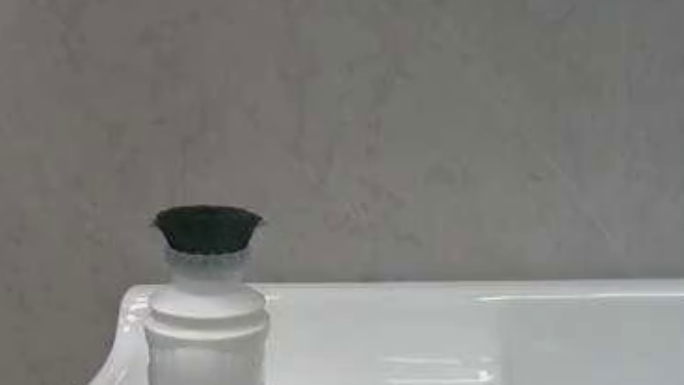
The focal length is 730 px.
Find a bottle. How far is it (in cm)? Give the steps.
Position in the image: (207, 318)
Endpoints: (149, 355), (263, 355)
Size in the image = 263 - 149 = 114 px
Physical size ≈ 3.5 cm
Depth = focal length × physical size / size in the image = 730 × 3.5 / 114 = 22.4 cm
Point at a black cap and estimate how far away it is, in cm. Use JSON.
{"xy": [194, 229], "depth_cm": 21.9}
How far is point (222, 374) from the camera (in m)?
0.221
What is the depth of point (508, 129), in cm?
39.7
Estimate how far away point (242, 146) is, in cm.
42.4
